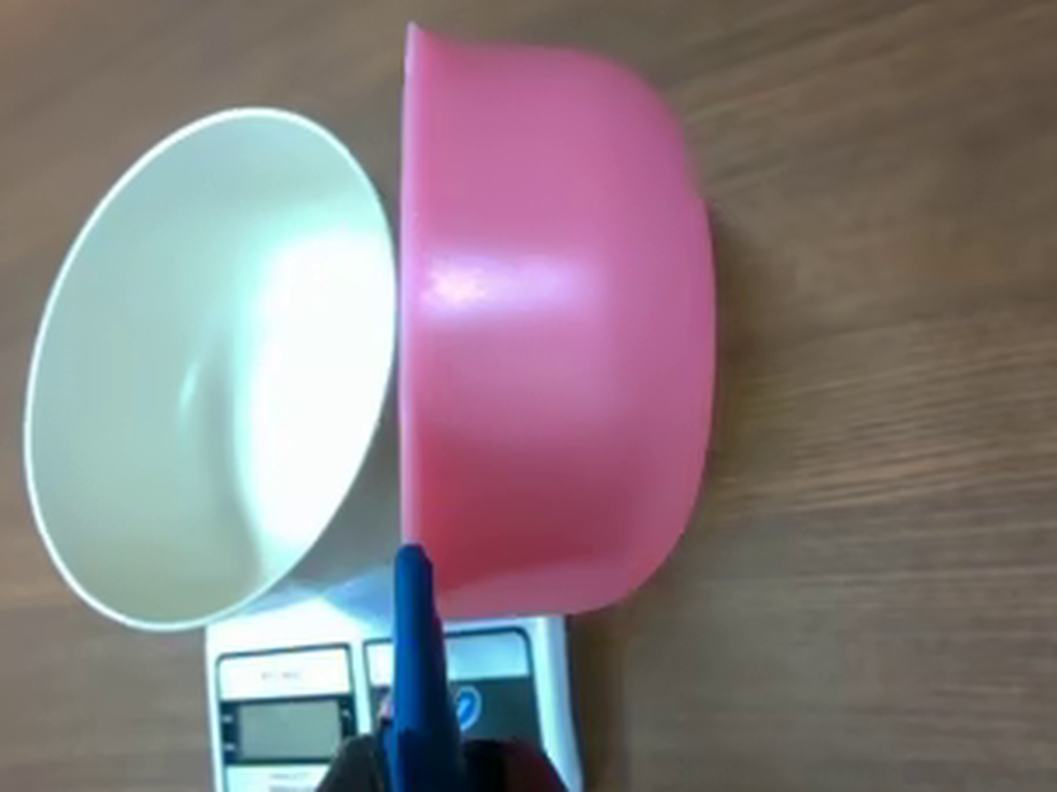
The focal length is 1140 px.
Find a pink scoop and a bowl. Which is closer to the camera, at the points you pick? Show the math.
Pink scoop: at (556, 280), depth ≈ 11.1 cm
Bowl: at (218, 343), depth ≈ 43.0 cm
Depths: 11.1 < 43.0
Closer: pink scoop
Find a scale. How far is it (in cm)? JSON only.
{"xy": [301, 647], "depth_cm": 40.9}
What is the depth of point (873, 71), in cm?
35.3
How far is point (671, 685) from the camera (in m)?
0.349
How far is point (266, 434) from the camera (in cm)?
41.8
